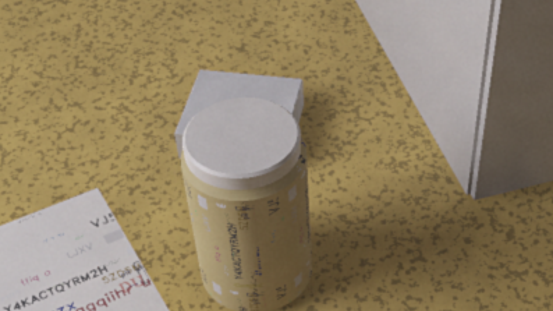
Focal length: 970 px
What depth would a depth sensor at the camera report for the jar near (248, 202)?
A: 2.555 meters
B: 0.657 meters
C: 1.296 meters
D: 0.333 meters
B
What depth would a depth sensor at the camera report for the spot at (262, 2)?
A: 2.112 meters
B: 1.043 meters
B
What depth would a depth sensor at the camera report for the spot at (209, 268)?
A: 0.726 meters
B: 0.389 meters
A
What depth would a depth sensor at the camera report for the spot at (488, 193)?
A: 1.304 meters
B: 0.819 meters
B
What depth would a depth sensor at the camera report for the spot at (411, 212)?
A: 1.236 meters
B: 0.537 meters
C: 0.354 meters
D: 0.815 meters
D
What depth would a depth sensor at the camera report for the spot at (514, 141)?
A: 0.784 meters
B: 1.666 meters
A
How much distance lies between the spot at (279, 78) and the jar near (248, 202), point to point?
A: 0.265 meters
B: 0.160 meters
A
